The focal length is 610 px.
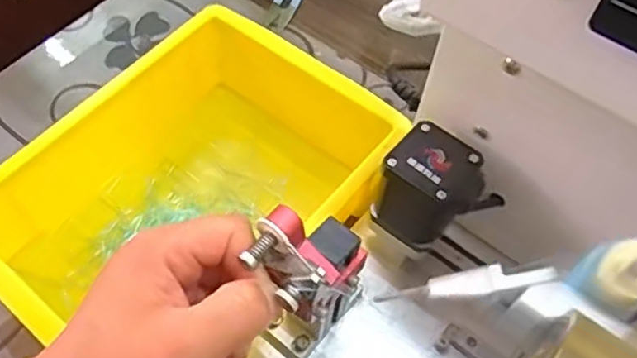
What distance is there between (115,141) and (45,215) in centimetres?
7.0

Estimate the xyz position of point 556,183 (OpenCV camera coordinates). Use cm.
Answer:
(12.6, 0.2, 34.2)

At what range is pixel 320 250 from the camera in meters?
0.285

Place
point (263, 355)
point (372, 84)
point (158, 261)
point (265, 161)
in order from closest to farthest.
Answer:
point (158, 261) → point (263, 355) → point (265, 161) → point (372, 84)

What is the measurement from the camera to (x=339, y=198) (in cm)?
36.8

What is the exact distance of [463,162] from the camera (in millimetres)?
338

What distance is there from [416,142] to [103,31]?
0.330m

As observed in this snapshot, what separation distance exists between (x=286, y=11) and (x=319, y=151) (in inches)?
5.38

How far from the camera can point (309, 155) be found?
0.506 metres

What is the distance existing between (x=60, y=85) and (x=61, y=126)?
0.133 meters

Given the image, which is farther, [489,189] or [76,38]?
[76,38]

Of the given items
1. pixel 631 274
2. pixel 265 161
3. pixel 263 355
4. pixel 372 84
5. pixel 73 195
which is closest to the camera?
pixel 631 274

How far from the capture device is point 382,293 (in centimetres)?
39.0

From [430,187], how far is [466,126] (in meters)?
0.045

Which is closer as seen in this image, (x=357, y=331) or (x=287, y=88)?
(x=357, y=331)

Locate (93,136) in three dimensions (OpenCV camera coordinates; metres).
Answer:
(-0.154, -0.029, 0.408)

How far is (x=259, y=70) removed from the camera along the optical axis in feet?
1.582

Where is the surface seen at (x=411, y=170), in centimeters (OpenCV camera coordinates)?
(4.9, -0.4, 33.4)

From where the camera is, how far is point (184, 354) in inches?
9.22

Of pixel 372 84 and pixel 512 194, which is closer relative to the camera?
pixel 512 194

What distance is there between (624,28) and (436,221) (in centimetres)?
15.0

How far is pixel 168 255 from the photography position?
10.13 inches

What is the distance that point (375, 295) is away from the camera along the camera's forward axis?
1.277 feet
